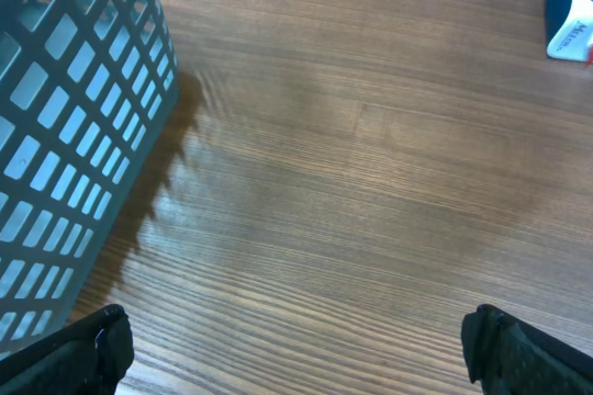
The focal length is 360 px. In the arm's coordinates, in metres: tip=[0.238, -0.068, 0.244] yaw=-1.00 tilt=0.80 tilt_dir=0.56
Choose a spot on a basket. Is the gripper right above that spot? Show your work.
Basket: at (64, 65)
Where the gripper would land: (298, 325)
Gap right in the image ≈ -0.148 m
Gap up in the image ≈ 0.151 m
Image right, in the arm's axes = (cos(yaw), sin(yaw)) = (cos(-1.00), sin(-1.00)) = (0.540, -0.841)
Image up, in the arm's axes = (-sin(yaw), cos(yaw)) = (0.841, 0.540)
Move = gap right * image right + gap up * image up = -0.148 * (0.540, -0.841) + 0.151 * (0.841, 0.540) = (0.047, 0.206) m
Goal = tip + move = (0.238, -0.068) + (0.047, 0.206) = (0.285, 0.138) m
Distance to move = sqrt(0.047^2 + 0.206^2) = 0.211 m
Lined up (within 0.02 m)? 0.211 >= 0.02, so no
